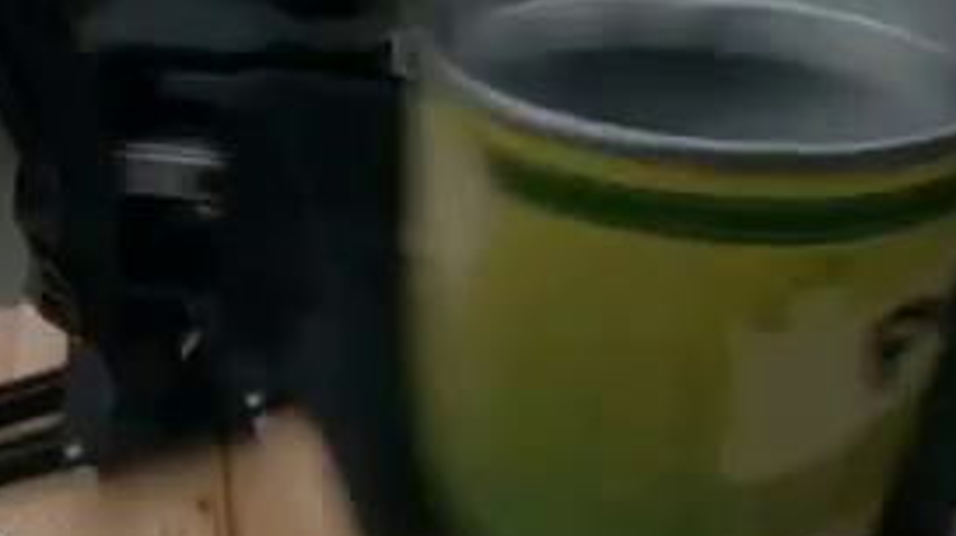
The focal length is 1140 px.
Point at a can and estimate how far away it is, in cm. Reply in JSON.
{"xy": [628, 366], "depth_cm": 12.6}
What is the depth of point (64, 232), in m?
0.542
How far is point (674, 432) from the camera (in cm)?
12.9
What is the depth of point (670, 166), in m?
0.110
